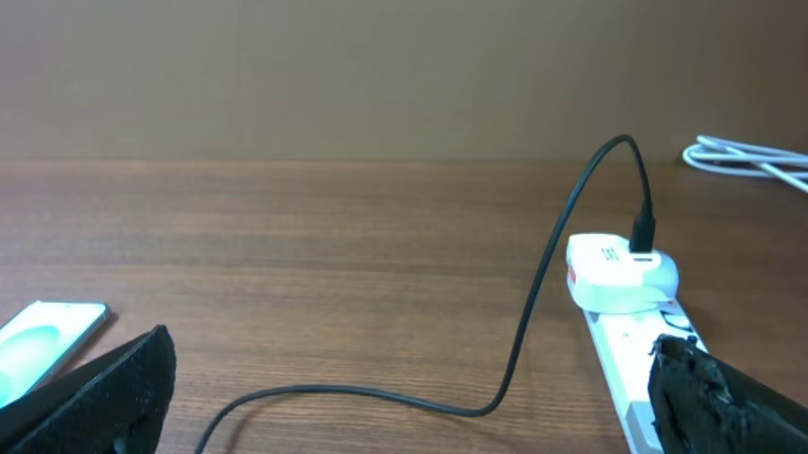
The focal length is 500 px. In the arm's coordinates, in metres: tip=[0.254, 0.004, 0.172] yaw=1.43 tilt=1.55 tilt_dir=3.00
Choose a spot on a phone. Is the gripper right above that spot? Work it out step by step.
Phone: pixel (29, 347)
Going straight down, the gripper lands: below the image
Gap right in the image ~ -0.270 m
Gap up in the image ~ 0.184 m
Image right, in the arm's axes = (cos(yaw), sin(yaw)) = (cos(1.43), sin(1.43)) = (0.140, 0.990)
Image up, in the arm's axes = (-sin(yaw), cos(yaw)) = (-0.990, 0.140)
Move = gap right * image right + gap up * image up = -0.270 * (0.140, 0.990) + 0.184 * (-0.990, 0.140) = (-0.220, -0.242) m
New position = tip + move = (0.254, 0.004) + (-0.220, -0.242) = (0.034, -0.238) m
Distance to move = sqrt((-0.220)**2 + (-0.242)**2) = 0.327 m
Lined up (within 0.02 m)? 0.327 >= 0.02, so no
